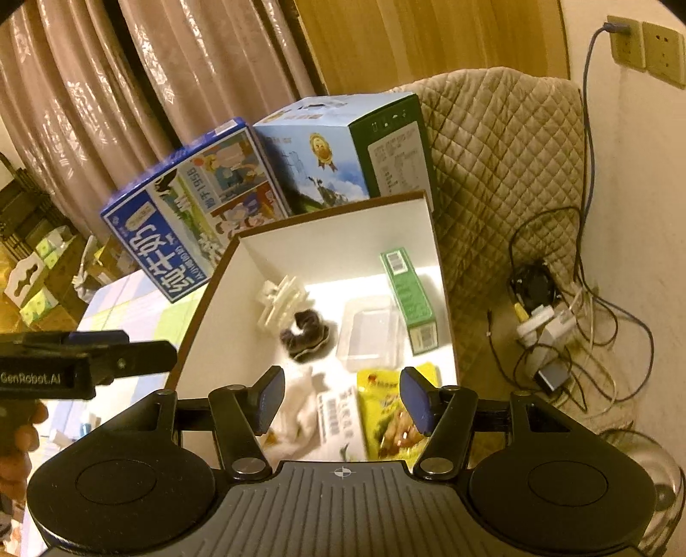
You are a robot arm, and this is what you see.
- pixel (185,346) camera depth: 29 centimeters
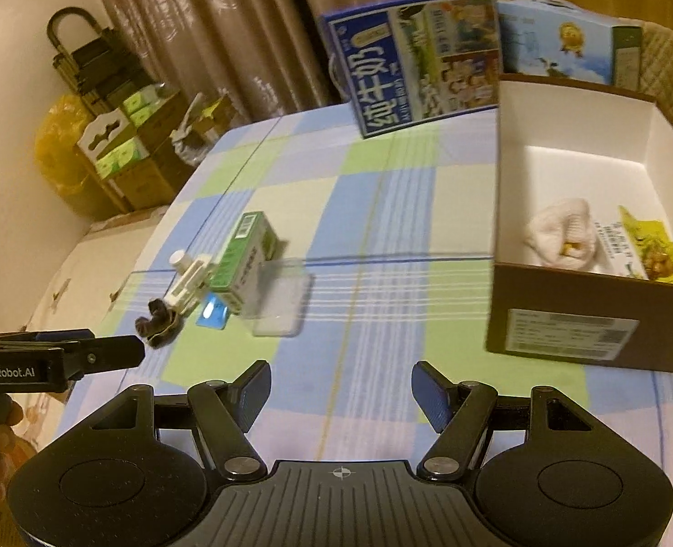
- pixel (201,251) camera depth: 49 centimeters
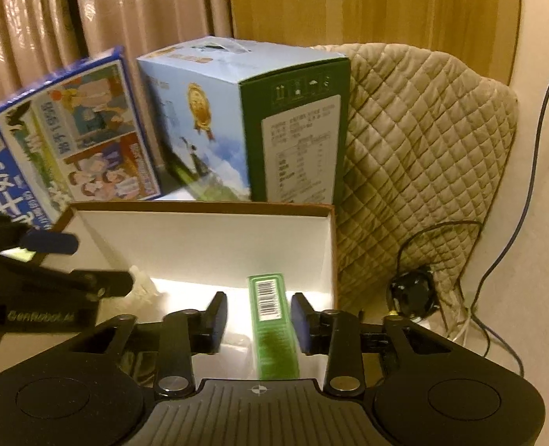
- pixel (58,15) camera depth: 78 centimeters
